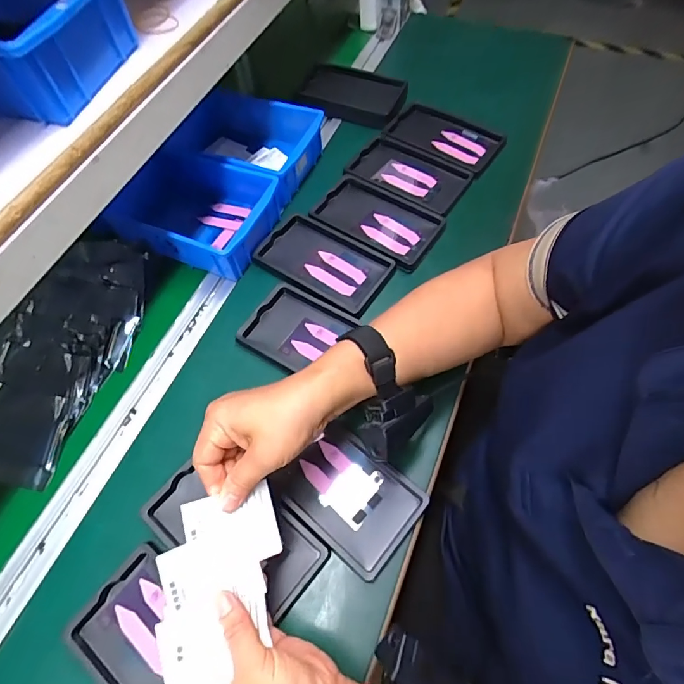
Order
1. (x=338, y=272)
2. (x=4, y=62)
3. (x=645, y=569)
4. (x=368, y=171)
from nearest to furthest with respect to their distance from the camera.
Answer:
(x=645, y=569), (x=4, y=62), (x=338, y=272), (x=368, y=171)

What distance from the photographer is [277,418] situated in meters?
0.315

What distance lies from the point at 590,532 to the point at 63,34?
46.9 centimetres

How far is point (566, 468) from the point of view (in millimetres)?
269

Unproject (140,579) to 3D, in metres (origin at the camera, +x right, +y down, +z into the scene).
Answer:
(-0.180, 0.212, 0.393)

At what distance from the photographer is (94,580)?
1.303 ft

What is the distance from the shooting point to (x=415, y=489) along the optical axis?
0.411 meters

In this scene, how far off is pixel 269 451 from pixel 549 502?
0.186 m

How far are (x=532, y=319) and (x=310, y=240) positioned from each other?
0.309m

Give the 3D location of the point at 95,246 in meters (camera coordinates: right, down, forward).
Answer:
(-0.325, -0.127, 0.580)

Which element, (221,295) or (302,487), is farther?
(221,295)

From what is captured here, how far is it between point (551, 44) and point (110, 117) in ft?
2.378

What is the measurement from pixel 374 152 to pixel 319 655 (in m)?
0.608

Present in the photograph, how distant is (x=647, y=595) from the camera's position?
18.2 cm

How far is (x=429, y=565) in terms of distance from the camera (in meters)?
0.503

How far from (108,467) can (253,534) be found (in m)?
0.206

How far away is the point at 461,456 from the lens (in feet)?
1.683

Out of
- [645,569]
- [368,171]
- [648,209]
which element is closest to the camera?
[645,569]

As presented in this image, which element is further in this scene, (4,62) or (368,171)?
(368,171)

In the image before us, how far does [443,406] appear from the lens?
425 mm

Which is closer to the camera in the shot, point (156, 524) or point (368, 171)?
point (156, 524)

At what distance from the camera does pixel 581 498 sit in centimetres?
24.4

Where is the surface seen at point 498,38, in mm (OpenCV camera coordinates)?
(245, -477, 690)
